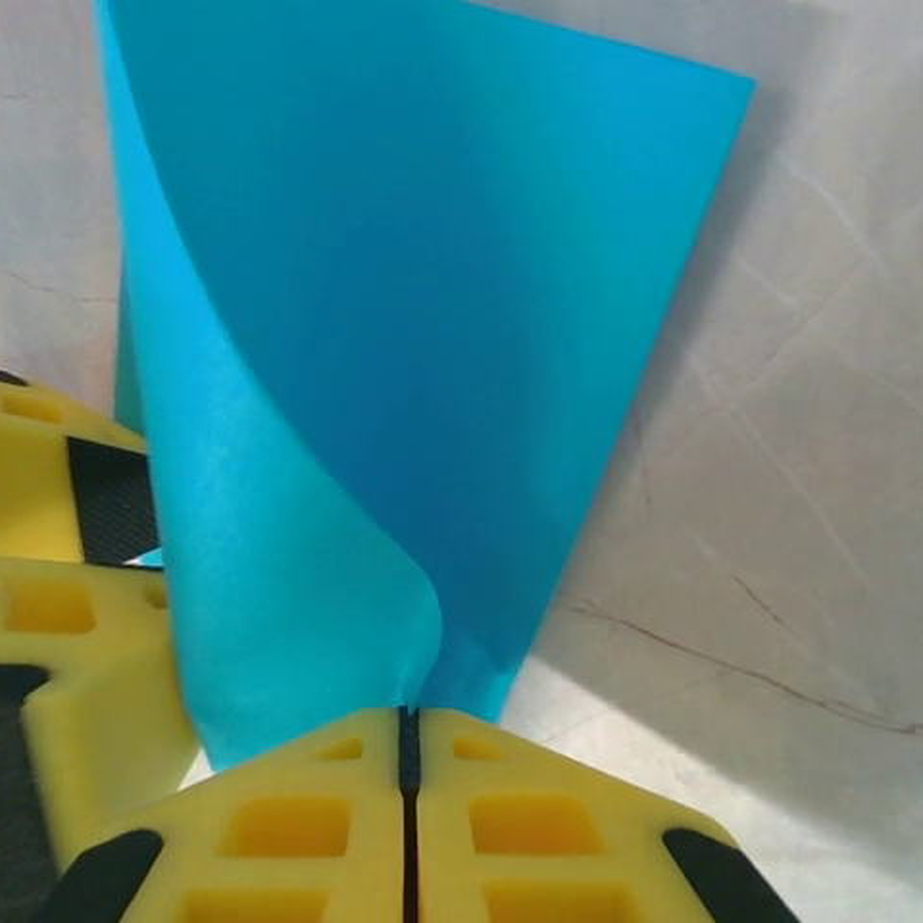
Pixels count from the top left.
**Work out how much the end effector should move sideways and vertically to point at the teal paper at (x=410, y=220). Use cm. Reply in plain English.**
Adjust 0.0 centimeters to the left and 6.0 centimeters up.

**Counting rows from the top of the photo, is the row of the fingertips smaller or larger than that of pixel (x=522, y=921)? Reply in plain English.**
The row number is smaller for the fingertips.

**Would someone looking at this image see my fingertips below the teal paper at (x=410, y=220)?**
Yes.

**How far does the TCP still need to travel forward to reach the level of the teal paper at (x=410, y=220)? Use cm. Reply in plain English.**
Roughly 1.8 centimeters ahead of the tips.

